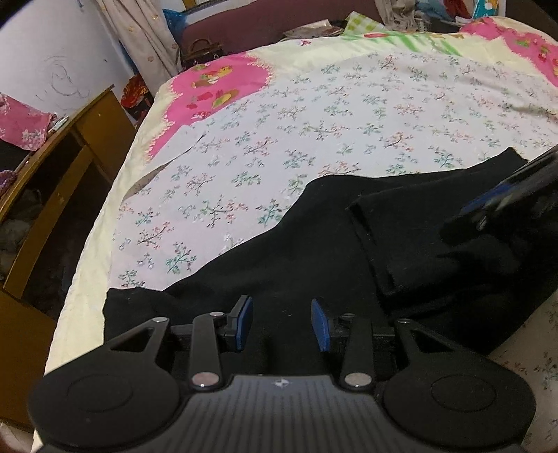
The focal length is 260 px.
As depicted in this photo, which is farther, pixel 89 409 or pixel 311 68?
pixel 311 68

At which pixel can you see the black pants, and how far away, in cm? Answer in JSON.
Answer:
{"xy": [314, 254], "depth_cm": 23.8}

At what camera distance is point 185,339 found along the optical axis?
90 mm

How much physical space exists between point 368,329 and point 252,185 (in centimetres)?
27.6

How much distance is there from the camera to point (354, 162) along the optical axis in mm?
309

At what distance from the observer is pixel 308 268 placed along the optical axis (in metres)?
0.231

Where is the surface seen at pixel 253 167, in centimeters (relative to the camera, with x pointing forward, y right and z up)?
(35.8, -3.7, 10.8)

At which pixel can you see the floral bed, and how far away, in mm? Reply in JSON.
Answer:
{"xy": [348, 115], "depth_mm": 380}

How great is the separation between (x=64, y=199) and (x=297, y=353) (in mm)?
860

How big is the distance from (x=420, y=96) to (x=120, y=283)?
59.6 centimetres

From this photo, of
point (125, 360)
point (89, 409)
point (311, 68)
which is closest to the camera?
point (89, 409)

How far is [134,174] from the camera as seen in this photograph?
0.450m

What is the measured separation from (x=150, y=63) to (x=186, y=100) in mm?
1275

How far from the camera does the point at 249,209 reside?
307 mm

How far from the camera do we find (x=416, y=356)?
0.216ft

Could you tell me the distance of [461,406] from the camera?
0.141 ft

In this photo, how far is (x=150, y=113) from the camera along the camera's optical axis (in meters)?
0.664

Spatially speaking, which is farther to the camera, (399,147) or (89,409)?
(399,147)

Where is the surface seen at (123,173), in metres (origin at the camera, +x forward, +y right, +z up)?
(0.482, -0.342, 0.154)
